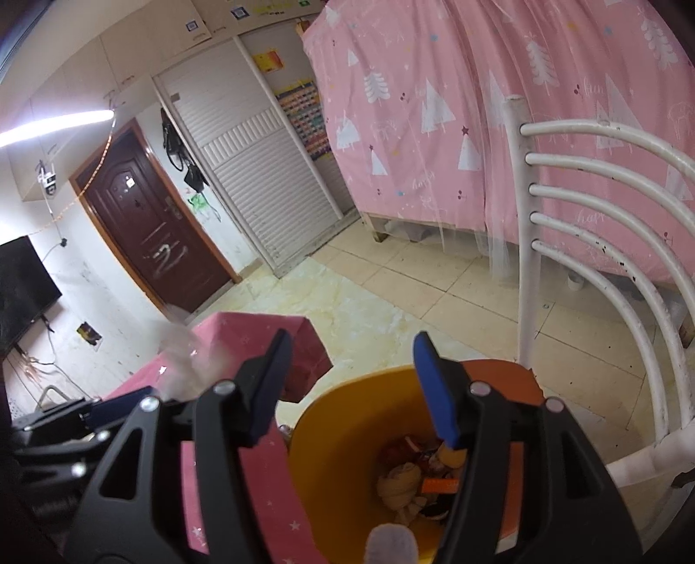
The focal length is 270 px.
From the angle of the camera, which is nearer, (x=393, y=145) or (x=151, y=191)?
(x=393, y=145)

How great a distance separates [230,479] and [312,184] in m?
2.214

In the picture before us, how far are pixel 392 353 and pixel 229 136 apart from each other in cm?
181.6

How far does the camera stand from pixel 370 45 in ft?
3.005

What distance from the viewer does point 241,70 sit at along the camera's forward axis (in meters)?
1.503

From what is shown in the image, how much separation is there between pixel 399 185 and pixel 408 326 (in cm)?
70.6

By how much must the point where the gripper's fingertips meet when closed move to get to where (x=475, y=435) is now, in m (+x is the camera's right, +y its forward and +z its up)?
(0.033, -0.071, -0.008)

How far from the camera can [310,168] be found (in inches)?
80.51

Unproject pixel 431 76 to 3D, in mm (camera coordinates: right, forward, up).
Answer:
(318, 820, 787)

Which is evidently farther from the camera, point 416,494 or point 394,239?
point 394,239

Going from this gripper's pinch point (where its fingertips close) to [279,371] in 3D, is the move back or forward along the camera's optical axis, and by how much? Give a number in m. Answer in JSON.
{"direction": "back", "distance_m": 0.033}

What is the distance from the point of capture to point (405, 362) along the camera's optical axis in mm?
1031

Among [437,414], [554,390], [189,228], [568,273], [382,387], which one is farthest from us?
[189,228]

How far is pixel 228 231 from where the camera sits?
2.400 metres

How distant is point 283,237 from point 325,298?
2.419 feet

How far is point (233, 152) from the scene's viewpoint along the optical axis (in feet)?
5.574

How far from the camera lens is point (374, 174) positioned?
140.8 centimetres

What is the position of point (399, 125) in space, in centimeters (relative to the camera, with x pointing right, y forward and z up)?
(22.0, 110.4, 69.3)

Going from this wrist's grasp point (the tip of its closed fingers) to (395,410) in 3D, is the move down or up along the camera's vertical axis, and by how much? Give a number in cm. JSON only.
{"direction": "down", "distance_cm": 14.3}

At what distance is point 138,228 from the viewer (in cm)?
195.4

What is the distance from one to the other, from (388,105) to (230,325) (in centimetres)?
119.9

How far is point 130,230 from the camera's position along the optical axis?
190.5 cm

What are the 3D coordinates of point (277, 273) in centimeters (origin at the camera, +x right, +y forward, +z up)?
(-61.4, 215.2, -0.3)

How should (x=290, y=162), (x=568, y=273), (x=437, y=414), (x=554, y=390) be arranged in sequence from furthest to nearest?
(x=290, y=162)
(x=568, y=273)
(x=554, y=390)
(x=437, y=414)

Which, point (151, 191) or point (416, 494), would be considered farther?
point (151, 191)

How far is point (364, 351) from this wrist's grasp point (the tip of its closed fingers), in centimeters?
109.5

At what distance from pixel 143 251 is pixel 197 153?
4.022 ft
